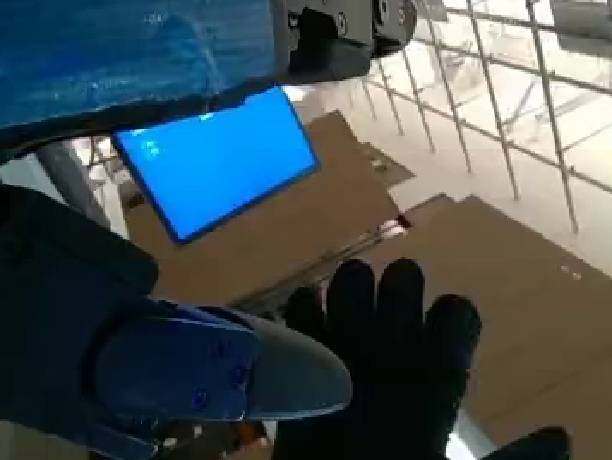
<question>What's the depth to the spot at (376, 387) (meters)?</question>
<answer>0.347</answer>
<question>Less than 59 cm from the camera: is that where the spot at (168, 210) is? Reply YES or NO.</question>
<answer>NO</answer>
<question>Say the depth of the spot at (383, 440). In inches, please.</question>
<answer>13.4</answer>
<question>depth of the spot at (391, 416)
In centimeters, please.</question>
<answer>34.2</answer>
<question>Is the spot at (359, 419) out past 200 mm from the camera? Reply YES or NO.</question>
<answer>YES</answer>
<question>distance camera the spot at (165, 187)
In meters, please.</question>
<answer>1.321</answer>
